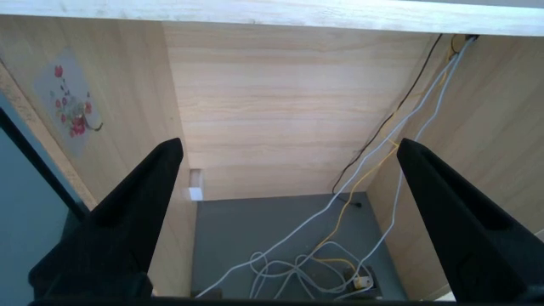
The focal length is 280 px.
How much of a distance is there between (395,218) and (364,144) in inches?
11.64

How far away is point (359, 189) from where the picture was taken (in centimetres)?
123.2

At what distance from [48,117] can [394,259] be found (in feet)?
3.721

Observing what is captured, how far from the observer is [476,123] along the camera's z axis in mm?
732

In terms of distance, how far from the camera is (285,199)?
118.8 cm

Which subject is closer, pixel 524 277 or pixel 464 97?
pixel 524 277

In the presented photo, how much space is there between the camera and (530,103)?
0.614 meters

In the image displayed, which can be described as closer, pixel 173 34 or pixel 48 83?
pixel 48 83

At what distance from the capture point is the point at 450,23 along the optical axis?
178 mm

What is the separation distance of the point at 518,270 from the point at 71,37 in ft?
1.121

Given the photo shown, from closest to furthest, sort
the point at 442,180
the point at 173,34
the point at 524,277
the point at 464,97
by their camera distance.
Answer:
1. the point at 524,277
2. the point at 442,180
3. the point at 173,34
4. the point at 464,97

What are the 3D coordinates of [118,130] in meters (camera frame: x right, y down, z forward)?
(-0.195, -0.047, 0.375)

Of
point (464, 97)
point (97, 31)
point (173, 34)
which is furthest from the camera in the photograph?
point (464, 97)

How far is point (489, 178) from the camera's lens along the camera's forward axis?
0.712 meters

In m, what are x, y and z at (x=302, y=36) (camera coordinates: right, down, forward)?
(0.077, -0.316, 0.703)

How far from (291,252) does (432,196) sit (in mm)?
1003

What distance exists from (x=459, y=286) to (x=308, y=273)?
998mm

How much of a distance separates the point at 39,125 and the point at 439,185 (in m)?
0.269

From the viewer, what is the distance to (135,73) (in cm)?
44.3

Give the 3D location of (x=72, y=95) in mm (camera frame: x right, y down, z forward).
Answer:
(-179, -65, 265)

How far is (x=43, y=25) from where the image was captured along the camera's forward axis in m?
0.226

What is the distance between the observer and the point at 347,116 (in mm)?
915

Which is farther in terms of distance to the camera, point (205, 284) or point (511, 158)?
point (205, 284)
